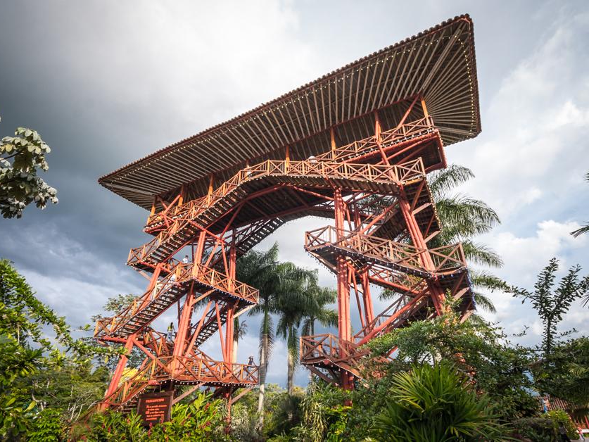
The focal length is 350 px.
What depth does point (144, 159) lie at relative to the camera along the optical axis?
19.4m

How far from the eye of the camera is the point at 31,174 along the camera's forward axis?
4948mm

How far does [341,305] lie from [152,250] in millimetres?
11198

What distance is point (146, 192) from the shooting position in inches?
858

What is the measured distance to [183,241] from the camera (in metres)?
18.9

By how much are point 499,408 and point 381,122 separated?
13.4 meters

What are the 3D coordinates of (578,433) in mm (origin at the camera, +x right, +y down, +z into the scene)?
(14095, 10542, 17155)

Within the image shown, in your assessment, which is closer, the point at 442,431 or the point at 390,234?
the point at 442,431

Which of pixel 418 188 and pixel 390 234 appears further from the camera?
pixel 390 234

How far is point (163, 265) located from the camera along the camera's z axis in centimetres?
1916

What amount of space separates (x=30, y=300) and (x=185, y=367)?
10.1m

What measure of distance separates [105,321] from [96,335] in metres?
0.74

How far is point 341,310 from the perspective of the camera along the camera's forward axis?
42.5 ft

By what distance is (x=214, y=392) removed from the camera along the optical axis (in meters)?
16.7

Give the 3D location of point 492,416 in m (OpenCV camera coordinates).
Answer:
(3.20, 3.15, 5.58)

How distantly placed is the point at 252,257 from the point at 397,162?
43.0 ft

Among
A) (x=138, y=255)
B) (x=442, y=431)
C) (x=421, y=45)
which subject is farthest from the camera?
(x=138, y=255)

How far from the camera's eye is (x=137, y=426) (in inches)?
365

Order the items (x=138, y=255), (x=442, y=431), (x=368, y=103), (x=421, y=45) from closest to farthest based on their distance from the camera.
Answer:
(x=442, y=431) → (x=421, y=45) → (x=368, y=103) → (x=138, y=255)

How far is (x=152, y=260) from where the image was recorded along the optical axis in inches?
753

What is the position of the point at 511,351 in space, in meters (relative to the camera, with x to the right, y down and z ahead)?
(4.34, 2.62, 6.93)

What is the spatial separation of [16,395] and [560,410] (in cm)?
2358

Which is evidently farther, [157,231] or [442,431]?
[157,231]
